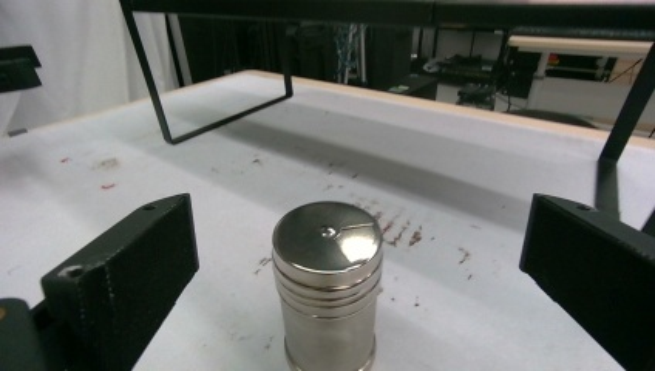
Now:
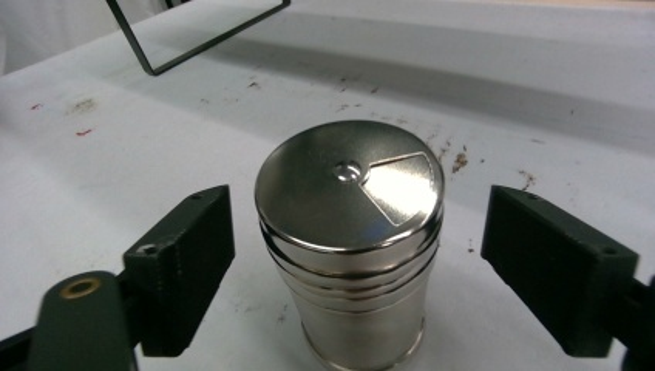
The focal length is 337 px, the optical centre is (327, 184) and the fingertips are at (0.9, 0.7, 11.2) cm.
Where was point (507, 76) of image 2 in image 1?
[459, 174]
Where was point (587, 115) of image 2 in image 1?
[514, 210]
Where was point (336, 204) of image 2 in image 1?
[319, 248]
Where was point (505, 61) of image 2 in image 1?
[459, 162]
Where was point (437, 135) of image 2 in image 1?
[400, 215]
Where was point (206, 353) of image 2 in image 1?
[204, 370]
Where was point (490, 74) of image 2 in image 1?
[446, 172]
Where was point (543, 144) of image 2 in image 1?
[479, 229]
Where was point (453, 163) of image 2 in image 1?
[410, 238]
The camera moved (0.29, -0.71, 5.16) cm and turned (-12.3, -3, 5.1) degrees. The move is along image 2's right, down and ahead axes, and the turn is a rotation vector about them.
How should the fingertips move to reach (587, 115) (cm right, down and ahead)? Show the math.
Match in image 1: (514, 210)
Lens distortion: small
Corrected for the turn = (514, 210) rotated by (12.3, 3, -5.1) degrees = (539, 119)
Parallax in x = 539 − 587 = -48 px
Pixels from centre = 539 − 327 = 212 px
Depth = (focal length × move right − pixels from centre × move ahead) ÷ parallax = (337 × 0.29 − 212 × 5.16) ÷ (-48) = (97.73 − 1093.92) ÷ (-48) = -996.19 ÷ (-48) = 20.8 cm
Right of the camera ≈ 16.3 cm
Down from the camera ≈ -4.3 cm
Offset = (right, down, depth) − fingertips = (16.3, -4.3, 20.8) − (0.9, 0.7, 11.2) = (15.4, -5.0, 9.6) cm
Between the fingers? no
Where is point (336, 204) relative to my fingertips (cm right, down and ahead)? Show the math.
Match in image 1: (319, 248)
Lens distortion: small
Corrected for the turn = (319, 248) rotated by (12.3, 3, -5.1) degrees = (339, 175)
Parallax in y = 175 − 204 = -29 px
Pixels from centre = 175 − 184 = -9 px
Depth = (focal length × move down − pixels from centre × move ahead) ÷ parallax = (337 × (-0.71) − (-9) × 5.16) ÷ (-29) = (-239.27 − (-46.44)) ÷ (-29) = -192.83 ÷ (-29) = 6.6 cm
Right of the camera = (x − centre x) × depth ÷ focal length = (336 − 327) × 6.6 ÷ 337 = 0.2 cm
Down from the camera = (y − centre y) × depth ÷ focal length = (204 − 184) × 6.6 ÷ 337 = 0.4 cm
Offset = (right, down, depth) − fingertips = (0.2, 0.4, 6.6) − (0.9, 0.7, 11.2) = (-0.7, -0.3, -4.6) cm
Between the fingers? maybe
